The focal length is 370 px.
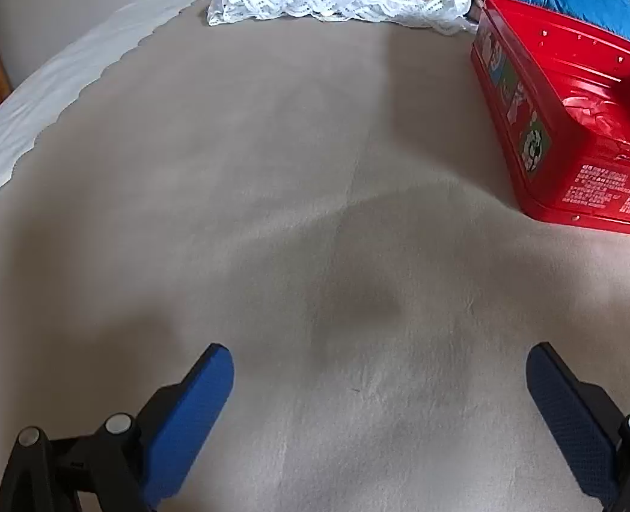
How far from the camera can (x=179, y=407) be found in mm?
84

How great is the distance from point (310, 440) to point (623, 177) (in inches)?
7.96

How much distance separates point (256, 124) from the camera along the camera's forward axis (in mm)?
240

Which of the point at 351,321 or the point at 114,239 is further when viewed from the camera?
the point at 114,239

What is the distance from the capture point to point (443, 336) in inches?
5.96

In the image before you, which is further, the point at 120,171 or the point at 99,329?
the point at 120,171

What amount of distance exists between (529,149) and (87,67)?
466 millimetres

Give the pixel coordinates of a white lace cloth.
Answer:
[330,0]

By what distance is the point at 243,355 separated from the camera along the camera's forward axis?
0.499 ft

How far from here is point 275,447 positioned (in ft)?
0.427

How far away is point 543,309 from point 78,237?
0.263 meters

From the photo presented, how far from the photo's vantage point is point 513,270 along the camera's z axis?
0.167 m

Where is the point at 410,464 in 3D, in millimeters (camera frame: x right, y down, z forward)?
(33, 81, 123)

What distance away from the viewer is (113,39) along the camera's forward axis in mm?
386

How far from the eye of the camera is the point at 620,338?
0.139 meters

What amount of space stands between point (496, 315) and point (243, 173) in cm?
15.8

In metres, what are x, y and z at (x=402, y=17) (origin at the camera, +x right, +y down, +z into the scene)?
(0.085, -0.263, 0.336)

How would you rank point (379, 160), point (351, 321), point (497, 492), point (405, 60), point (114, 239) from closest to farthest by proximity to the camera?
point (497, 492)
point (351, 321)
point (114, 239)
point (379, 160)
point (405, 60)
